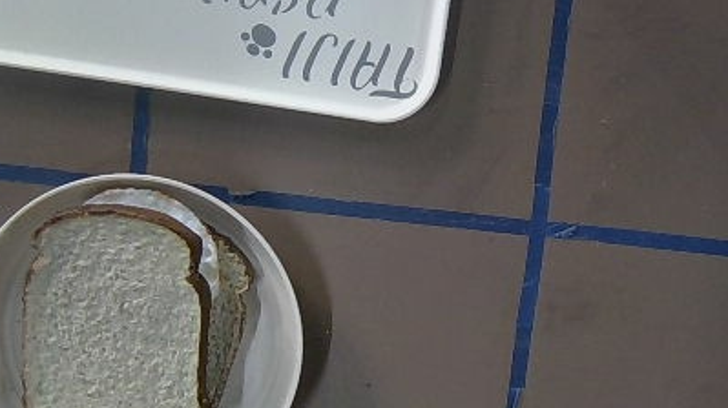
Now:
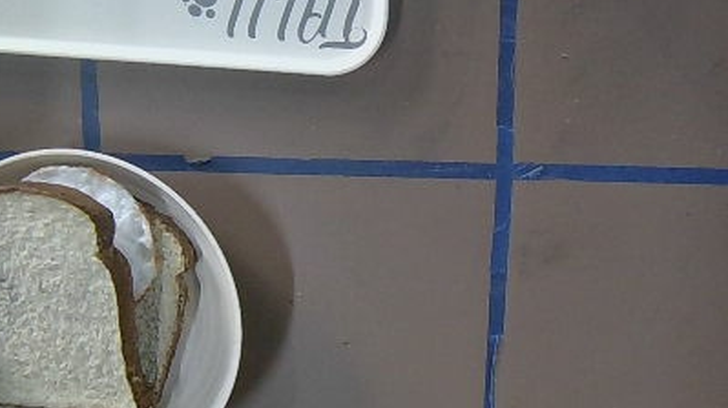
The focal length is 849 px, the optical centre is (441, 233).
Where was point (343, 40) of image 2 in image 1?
[394, 90]
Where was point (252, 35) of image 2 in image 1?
[306, 78]
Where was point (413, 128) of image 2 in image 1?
[453, 180]
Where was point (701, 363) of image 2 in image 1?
out of view
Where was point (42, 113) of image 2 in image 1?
[94, 136]
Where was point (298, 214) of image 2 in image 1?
[334, 254]
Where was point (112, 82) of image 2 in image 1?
[164, 112]
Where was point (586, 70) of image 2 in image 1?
[625, 137]
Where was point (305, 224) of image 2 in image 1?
[340, 265]
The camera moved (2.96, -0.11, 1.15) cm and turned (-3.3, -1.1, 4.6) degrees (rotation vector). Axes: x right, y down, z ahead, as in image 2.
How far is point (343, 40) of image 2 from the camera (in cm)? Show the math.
In image 1: (394, 90)
Lens distortion: small
With the camera's turn undone = (394, 90) rotated by (3.3, 1.1, -4.6) degrees = (396, 43)
Parallax in x = 396 - 343 = 53 px
Pixels from centre = 396 - 441 = -45 px
Depth = (focal length * move right - pixels from centre * move ahead) / parallax = (849 * 2.96 - (-45) * 1.15) / 53 = (2513.04 - (-51.75)) / 53 = 2564.79 / 53 = 48.4 cm
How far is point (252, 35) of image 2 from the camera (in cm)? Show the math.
In image 1: (306, 78)
Lens distortion: small
With the camera's turn undone = (306, 78) rotated by (3.3, 1.1, -4.6) degrees = (307, 38)
Parallax in x = 307 - 252 = 55 px
Pixels from centre = 307 - 441 = -134 px
Depth = (focal length * move right - pixels from centre * move ahead) / parallax = (849 * 2.96 - (-134) * 1.15) / 55 = (2513.04 - (-154.1)) / 55 = 2667.14 / 55 = 48.5 cm
